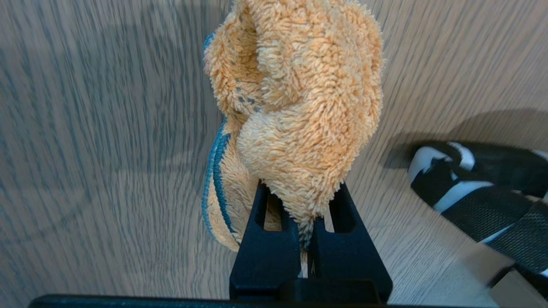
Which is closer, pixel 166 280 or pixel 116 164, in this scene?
pixel 116 164

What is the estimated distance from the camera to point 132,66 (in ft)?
0.486

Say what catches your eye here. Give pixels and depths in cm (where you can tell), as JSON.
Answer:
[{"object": "black-and-white strap", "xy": [471, 188], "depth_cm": 16.3}, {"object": "orange-tan cloth", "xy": [299, 107]}]

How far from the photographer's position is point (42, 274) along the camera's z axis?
21.4cm

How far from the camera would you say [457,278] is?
376mm

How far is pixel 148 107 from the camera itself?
162 mm

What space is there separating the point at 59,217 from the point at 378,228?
0.265 metres

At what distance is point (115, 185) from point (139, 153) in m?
0.031

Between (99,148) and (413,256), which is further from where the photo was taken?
(413,256)

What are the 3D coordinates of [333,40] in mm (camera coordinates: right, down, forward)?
(17, -32, 78)

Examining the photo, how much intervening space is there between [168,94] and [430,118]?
185 mm

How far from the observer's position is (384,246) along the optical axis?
0.290 meters

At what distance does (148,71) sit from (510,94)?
259 millimetres

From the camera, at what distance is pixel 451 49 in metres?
0.180

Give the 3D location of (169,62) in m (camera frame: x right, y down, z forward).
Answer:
(-0.057, -0.050, 0.151)

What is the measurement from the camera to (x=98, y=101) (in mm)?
154

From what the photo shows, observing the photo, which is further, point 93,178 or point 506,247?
point 93,178

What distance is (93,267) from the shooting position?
0.728ft
